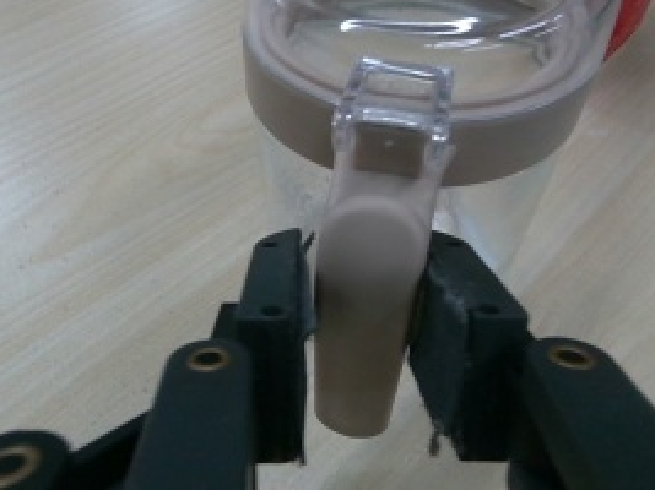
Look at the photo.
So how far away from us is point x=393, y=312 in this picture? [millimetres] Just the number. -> 87
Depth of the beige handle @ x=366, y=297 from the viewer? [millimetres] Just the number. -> 86
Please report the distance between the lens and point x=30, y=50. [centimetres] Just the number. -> 27.6
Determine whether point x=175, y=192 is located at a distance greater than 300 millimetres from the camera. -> no
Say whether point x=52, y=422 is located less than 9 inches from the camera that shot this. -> yes
